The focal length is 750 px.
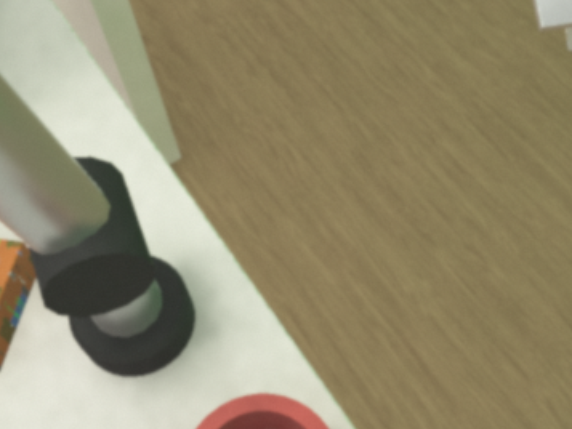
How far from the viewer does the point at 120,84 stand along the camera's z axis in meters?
1.453

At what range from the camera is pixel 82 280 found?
1.360 feet

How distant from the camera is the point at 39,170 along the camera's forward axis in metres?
0.357

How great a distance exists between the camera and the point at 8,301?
542 mm

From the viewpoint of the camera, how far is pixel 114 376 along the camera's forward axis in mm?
532

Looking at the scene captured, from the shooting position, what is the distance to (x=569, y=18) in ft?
1.395

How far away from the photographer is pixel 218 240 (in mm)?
584

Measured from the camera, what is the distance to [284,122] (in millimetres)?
1711
